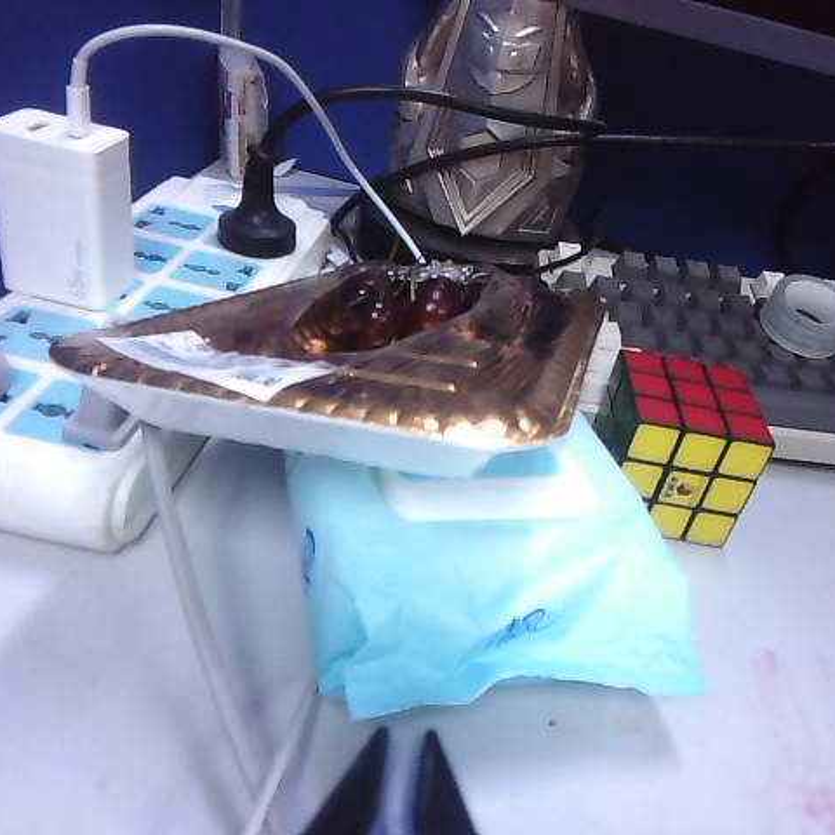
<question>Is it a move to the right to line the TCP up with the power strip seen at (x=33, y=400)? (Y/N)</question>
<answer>N</answer>
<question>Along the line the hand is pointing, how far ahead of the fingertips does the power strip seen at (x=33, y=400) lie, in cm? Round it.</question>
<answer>18</answer>
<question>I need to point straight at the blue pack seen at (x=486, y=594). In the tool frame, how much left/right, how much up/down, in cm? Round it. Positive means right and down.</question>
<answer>(1, 8)</answer>
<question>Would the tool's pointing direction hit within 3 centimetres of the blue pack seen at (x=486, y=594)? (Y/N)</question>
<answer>N</answer>
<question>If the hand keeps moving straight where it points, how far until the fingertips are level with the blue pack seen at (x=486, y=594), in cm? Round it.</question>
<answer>11</answer>
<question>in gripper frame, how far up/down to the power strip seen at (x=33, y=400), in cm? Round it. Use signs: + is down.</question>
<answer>5</answer>
